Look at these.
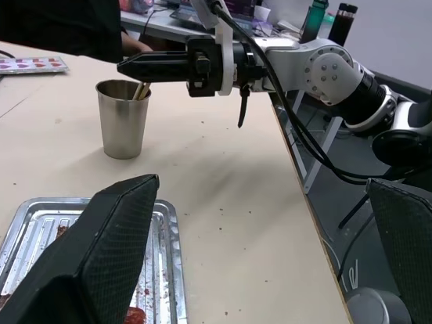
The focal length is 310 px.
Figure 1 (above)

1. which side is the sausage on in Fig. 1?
left
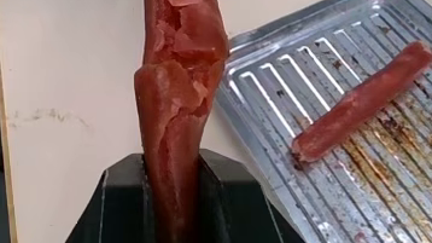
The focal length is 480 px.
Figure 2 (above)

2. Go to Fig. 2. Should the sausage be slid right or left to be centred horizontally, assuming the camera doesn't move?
left
